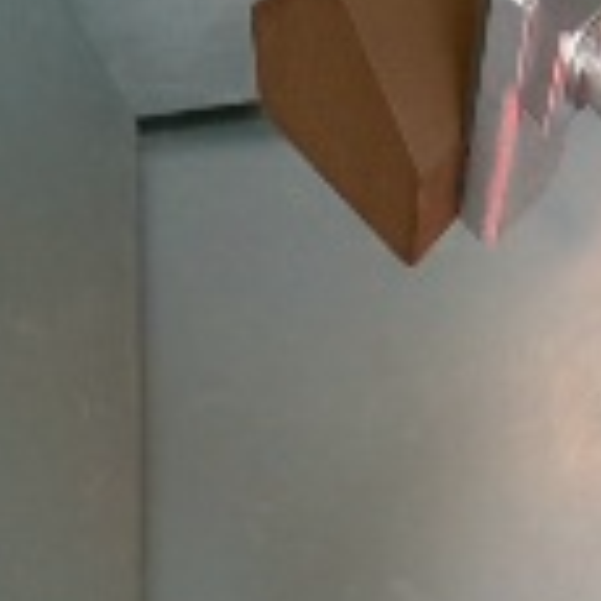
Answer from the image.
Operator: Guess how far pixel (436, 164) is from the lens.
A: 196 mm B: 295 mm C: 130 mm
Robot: C
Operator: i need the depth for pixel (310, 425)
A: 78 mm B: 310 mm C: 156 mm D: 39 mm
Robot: B
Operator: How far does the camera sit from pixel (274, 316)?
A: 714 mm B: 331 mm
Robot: B
